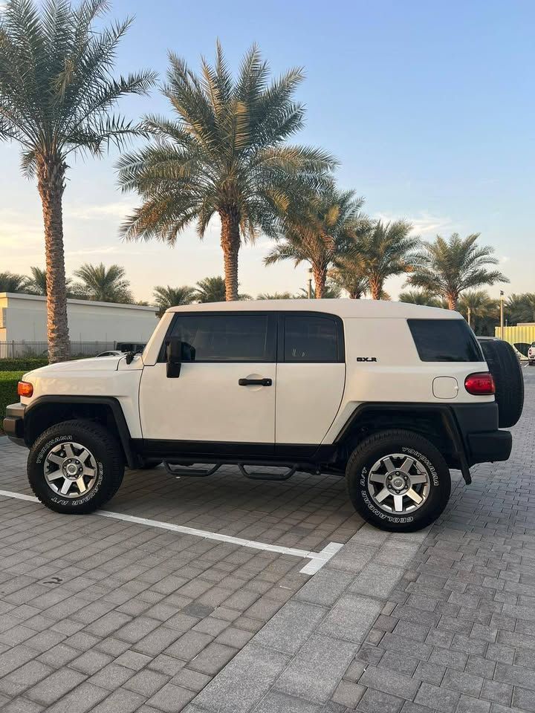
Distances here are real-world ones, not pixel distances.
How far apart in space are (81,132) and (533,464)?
520 inches

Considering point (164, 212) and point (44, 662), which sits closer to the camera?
point (44, 662)

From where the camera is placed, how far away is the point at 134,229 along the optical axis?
1873cm

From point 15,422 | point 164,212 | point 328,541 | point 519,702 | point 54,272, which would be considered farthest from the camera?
point 164,212

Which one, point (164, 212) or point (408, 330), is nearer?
point (408, 330)

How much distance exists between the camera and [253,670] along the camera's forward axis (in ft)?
9.59

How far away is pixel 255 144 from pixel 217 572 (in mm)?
15774

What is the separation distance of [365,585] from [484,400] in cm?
189

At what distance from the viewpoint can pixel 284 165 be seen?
16797 mm

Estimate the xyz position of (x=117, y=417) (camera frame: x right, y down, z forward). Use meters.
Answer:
(-1.38, 0.56, 5.34)

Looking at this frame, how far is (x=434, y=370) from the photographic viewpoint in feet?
16.1

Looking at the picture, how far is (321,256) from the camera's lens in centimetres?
2744

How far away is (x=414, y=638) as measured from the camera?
3.26 m

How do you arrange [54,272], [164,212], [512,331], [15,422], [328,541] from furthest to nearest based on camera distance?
[512,331] → [164,212] → [54,272] → [15,422] → [328,541]

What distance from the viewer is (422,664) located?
300 cm

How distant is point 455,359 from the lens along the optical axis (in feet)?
16.3

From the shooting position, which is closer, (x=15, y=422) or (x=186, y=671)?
(x=186, y=671)

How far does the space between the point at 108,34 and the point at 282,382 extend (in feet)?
43.1

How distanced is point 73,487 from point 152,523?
2.83 ft

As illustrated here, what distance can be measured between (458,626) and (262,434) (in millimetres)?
2260

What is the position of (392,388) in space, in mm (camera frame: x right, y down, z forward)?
(1061, 268, 4930)

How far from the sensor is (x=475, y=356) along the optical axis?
494cm

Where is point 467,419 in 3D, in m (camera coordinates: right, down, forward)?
(1.65, 0.52, 4.82)
